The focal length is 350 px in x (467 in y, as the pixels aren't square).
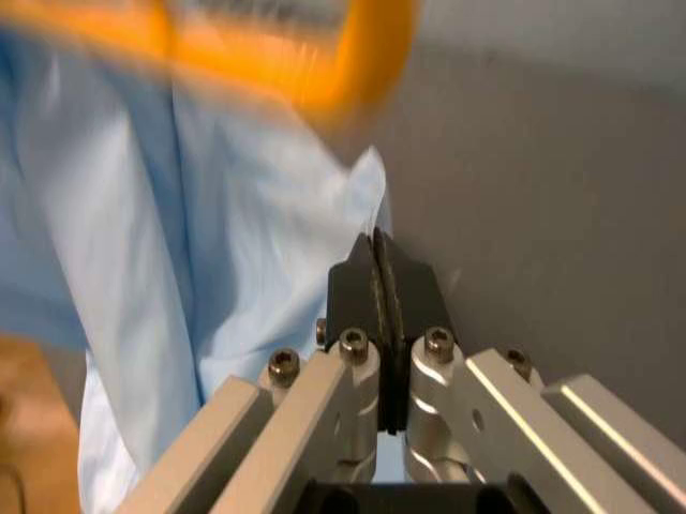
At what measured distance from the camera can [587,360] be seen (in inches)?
9.21

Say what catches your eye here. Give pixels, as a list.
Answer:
- shirt [268,246]
- blurred hanger [322,63]
